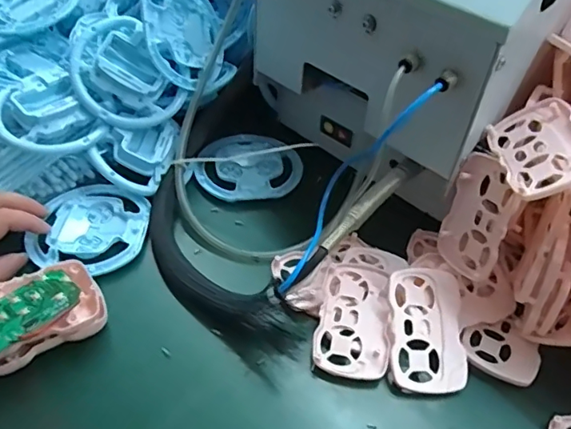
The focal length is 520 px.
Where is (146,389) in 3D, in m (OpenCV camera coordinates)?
(-0.097, 0.122, 0.361)

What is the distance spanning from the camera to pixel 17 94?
1.548ft

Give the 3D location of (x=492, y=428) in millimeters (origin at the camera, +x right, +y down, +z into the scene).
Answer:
(140, 145, 350)

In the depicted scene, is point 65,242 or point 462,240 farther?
point 65,242

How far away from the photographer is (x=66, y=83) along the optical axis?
48.7 cm

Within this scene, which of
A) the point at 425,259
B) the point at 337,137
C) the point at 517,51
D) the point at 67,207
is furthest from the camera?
the point at 337,137

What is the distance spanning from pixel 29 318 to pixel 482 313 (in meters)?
0.33

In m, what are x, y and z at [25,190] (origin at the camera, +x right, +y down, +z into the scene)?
(-0.239, -0.022, 0.477)

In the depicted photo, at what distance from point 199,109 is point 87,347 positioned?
23.9 centimetres

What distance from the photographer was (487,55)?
1.045ft

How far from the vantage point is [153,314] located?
400mm

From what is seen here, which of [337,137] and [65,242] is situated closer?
[65,242]

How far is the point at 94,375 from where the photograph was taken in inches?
14.57

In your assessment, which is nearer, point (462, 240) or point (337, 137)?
point (462, 240)

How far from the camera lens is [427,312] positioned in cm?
38.2

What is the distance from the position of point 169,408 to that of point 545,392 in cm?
26.1

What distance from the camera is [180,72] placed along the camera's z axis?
19.58 inches

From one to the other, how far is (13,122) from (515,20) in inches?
16.95

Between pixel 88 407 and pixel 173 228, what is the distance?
16.3cm

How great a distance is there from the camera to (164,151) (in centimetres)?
49.3

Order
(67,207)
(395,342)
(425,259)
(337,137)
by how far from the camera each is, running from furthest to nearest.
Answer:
1. (337,137)
2. (67,207)
3. (425,259)
4. (395,342)

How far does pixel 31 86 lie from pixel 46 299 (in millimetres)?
224

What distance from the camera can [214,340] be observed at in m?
0.39
